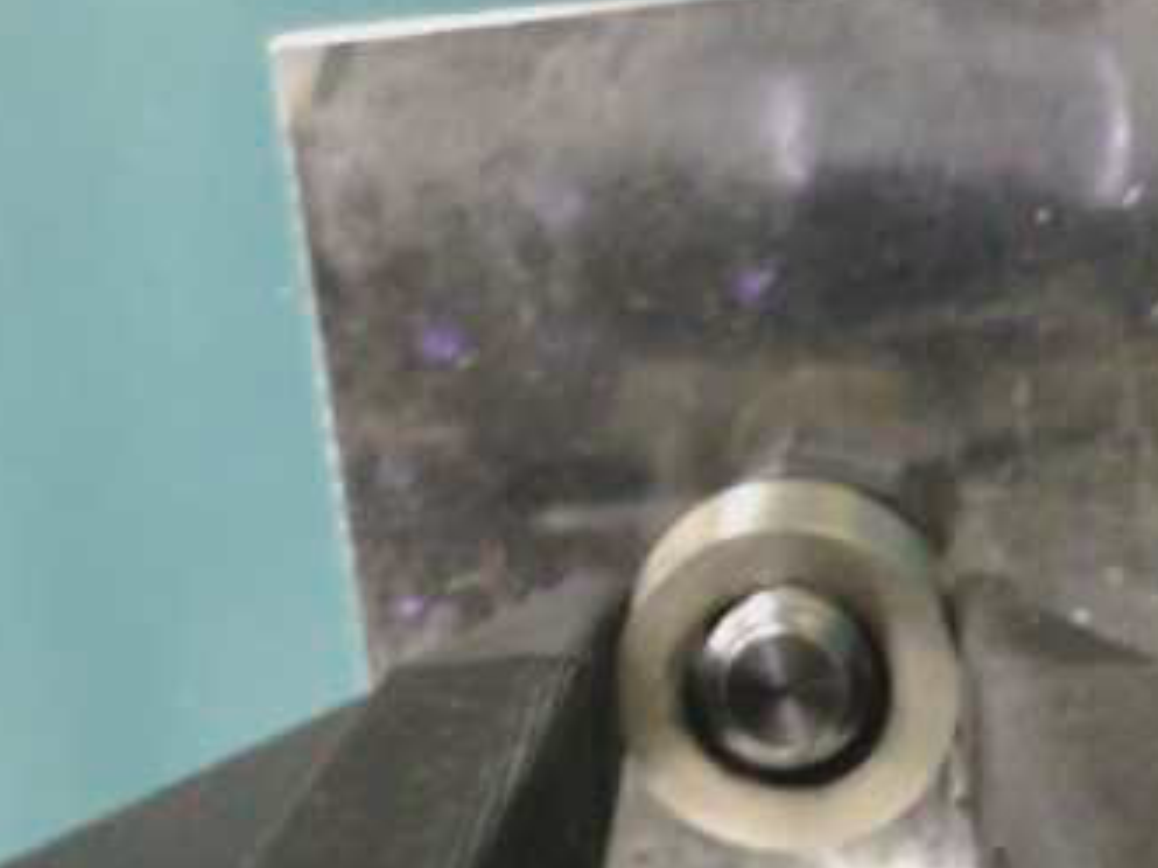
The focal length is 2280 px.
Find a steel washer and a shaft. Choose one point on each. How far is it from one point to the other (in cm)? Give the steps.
Steel washer: at (785, 764), depth: about 16.0 cm
Shaft: at (778, 680), depth: about 15.3 cm
Offset in the image plane: about 0.6 cm
Depth offset = 16.0 - 15.3 = 0.7 cm
Total distance = sqrt(offset in the image plane^2 + depth offset^2) = sqrt(0.6^2 + 0.7^2) = 0.9 cm
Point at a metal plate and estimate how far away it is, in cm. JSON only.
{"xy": [1096, 222], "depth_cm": 20.0}
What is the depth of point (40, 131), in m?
0.228
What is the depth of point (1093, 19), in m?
0.196
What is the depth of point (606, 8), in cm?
19.8
